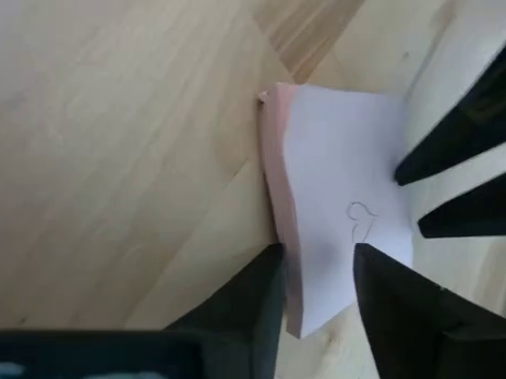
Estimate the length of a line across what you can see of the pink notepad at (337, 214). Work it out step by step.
True size ≈ 7.1 cm
Edge pixels: (329, 89), (344, 307)
Apparent size = √((344 - 329)² + (307 - 89)²) = 219 px
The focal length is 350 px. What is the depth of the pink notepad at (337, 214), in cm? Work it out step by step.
Distance = focal length · true size / apparent size = 350 · 7.1 / 219 = 11.3 cm
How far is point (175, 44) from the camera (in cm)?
7.5
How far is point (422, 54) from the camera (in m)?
0.146
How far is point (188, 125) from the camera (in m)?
0.079
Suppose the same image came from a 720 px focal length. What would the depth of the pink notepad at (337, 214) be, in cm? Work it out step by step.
Distance = focal length · true size / apparent size = 720 · 7.1 / 219 = 23.3 cm
